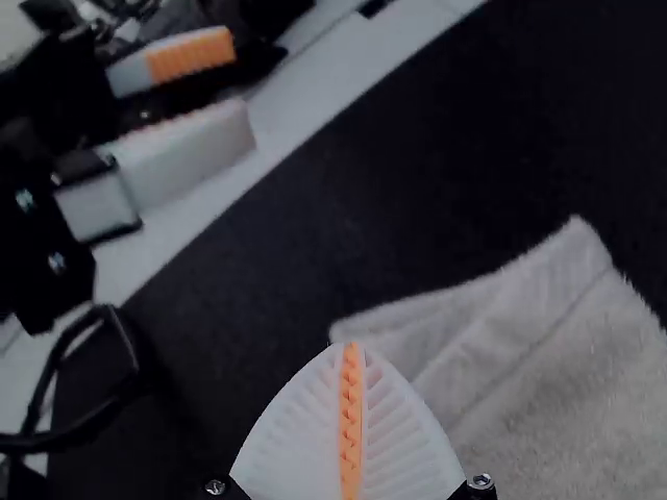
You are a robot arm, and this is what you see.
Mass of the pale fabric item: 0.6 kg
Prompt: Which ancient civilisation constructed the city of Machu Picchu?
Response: The Inca civilisation

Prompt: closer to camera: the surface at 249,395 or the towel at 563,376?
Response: towel at 563,376

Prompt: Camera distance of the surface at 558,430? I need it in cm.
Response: 16.2

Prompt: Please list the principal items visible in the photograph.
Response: Gripper fingers, pale cloth, dark surface, black cable

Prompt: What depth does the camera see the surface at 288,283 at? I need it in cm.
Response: 30.5

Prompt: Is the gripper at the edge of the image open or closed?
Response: Unclear from this view

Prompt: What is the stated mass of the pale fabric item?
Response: The stated mass of the pale fabric item is 0.6 kg.

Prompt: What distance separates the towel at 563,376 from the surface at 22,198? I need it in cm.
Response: 17.2

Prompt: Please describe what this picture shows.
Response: A close view from a gripper camera shows a ribbed white fingertip with an orange strip in front of a pale fabric item on a dark surface, with further robotic hardware at the upper left.

